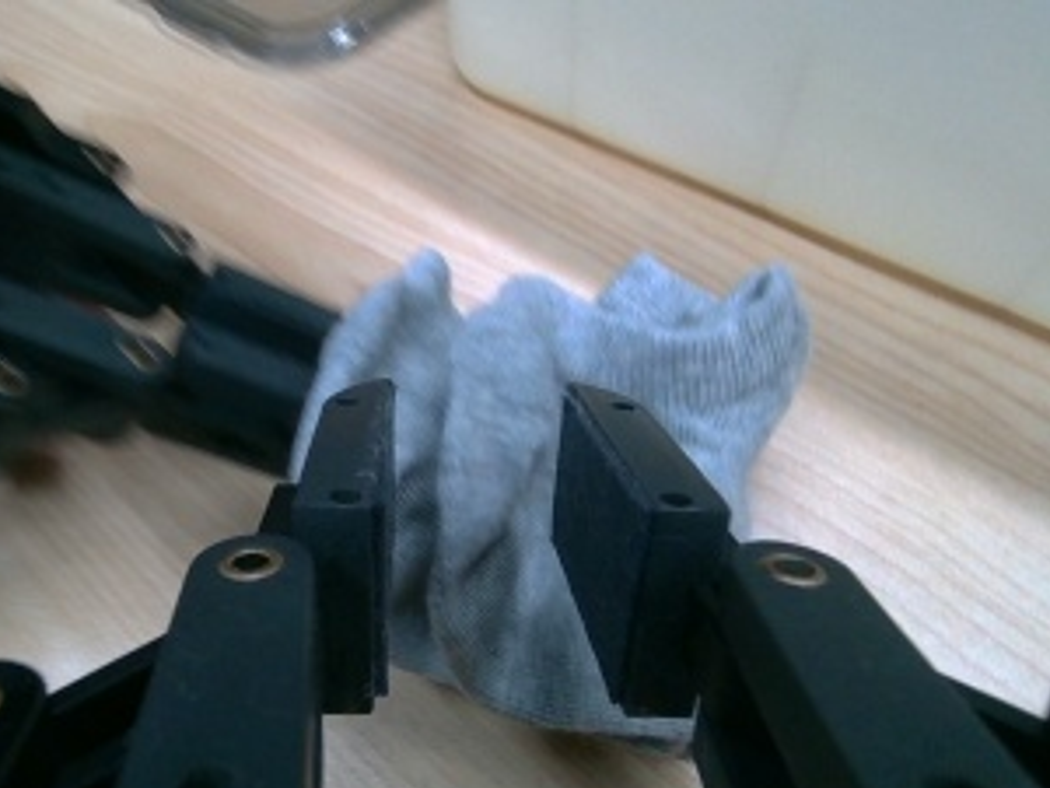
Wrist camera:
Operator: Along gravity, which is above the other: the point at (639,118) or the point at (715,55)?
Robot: The point at (715,55).
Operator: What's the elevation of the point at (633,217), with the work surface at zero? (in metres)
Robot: 0.000 m.
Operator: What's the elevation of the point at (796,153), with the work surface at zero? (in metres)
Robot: 0.024 m.
